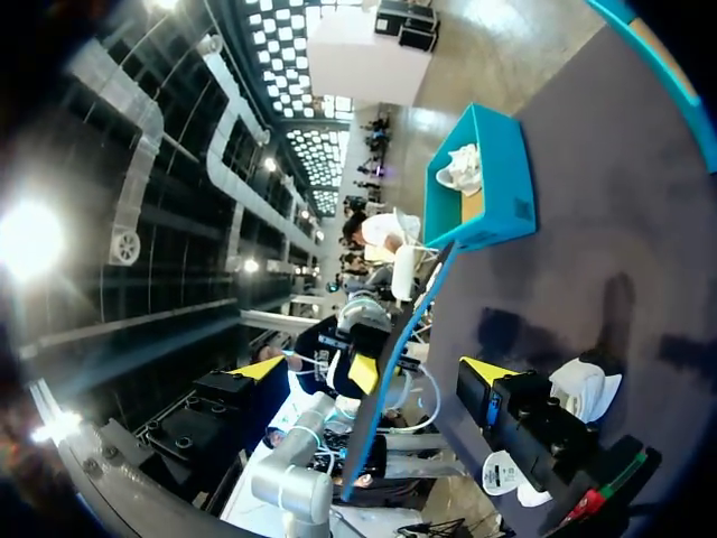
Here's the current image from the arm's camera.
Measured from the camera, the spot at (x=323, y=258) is 755.1 centimetres away.
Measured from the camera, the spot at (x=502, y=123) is 40.8 centimetres away.
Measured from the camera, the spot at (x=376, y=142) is 669.2 centimetres away.
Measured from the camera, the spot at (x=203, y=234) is 453.0 centimetres away.
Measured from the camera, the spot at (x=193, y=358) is 425.9 centimetres away.
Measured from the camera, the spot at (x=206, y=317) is 493.9 centimetres away.
